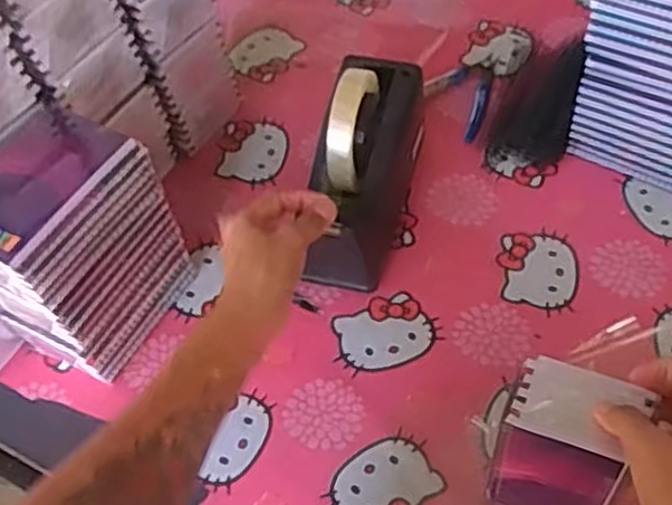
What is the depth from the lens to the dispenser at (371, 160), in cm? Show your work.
Edges: (387, 61), (336, 288)
True span across the line of sight: about 20.8 cm
Span in pixels = sqrt((387 - 336)^2 + (288 - 61)^2) = 233 px
Focal length: about 760 px
Distance from the camera = focal length * true span / span in pixels = 760 * 20.8 / 233 = 67.8 cm
